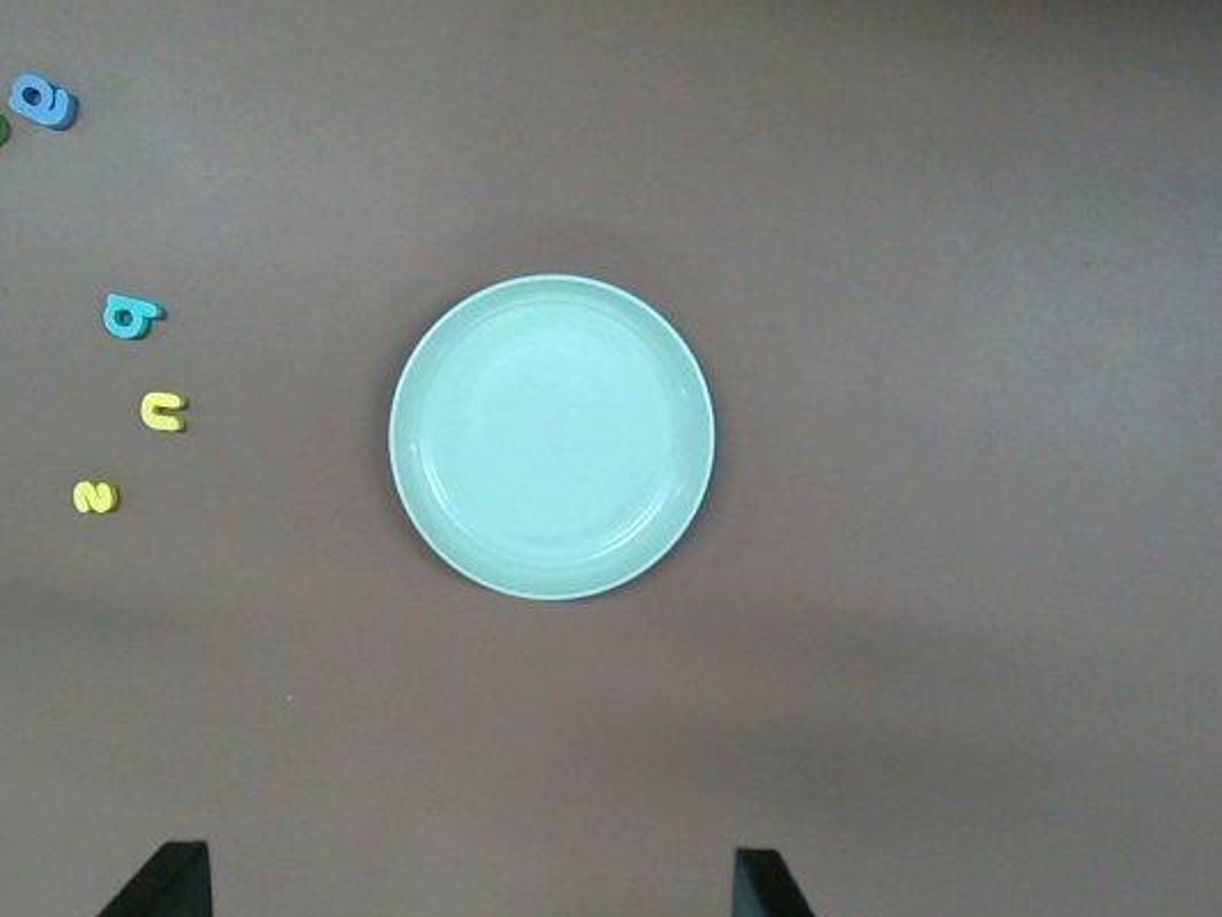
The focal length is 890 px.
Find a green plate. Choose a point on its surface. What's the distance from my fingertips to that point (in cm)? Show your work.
Where the fingertips would meet: at (480, 867), depth ~ 16.4 cm
Green plate: at (554, 437), depth ~ 56.5 cm
Forward = object depth - fingertip depth = 56.5 - 16.4 = 40.1 cm
Right of the fingertips ~ 2.1 cm
Down from the fingertips ~ -12.7 cm
Straight-line distance = sqrt(forward**2 + right**2 + down**2) = sqrt(40.1**2 + 2.1**2 + (-12.7)**2) = 42.1 cm
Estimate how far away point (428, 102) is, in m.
0.528
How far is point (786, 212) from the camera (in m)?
0.539
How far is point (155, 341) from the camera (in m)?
0.558
